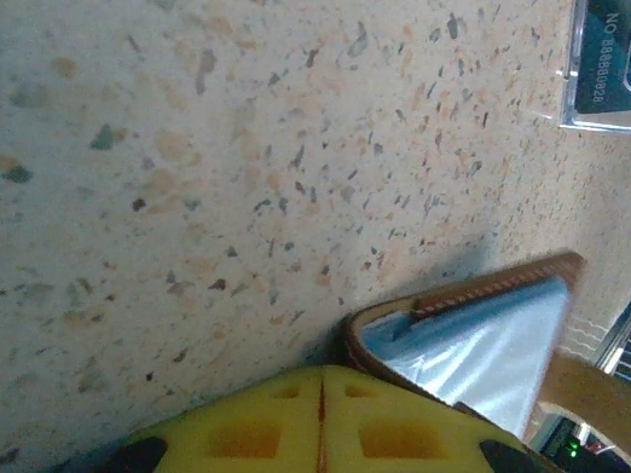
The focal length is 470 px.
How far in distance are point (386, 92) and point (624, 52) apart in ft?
0.304

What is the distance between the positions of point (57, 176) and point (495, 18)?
3.56 inches

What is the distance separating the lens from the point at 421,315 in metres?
0.099

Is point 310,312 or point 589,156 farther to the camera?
point 589,156

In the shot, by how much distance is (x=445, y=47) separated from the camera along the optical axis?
87 mm

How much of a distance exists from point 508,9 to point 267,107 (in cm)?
6.9

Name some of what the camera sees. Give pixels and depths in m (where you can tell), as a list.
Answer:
- tan strap (605, 404): 0.133 m
- clear tray (605, 120)

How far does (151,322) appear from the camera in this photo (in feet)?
0.201

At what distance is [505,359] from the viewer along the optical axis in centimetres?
11.6

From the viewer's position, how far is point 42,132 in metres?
0.044

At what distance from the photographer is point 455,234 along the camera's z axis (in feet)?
0.392

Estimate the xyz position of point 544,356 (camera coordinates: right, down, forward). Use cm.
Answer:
(6.2, 3.3, 12.9)

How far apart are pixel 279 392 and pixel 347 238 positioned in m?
0.029

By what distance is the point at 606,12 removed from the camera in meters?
0.122

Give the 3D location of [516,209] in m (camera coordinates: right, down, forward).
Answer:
(0.063, -0.008, 0.147)

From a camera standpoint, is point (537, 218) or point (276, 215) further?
point (537, 218)

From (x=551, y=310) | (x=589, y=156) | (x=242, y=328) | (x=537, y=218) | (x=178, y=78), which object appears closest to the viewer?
(x=178, y=78)

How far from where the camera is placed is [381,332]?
93mm
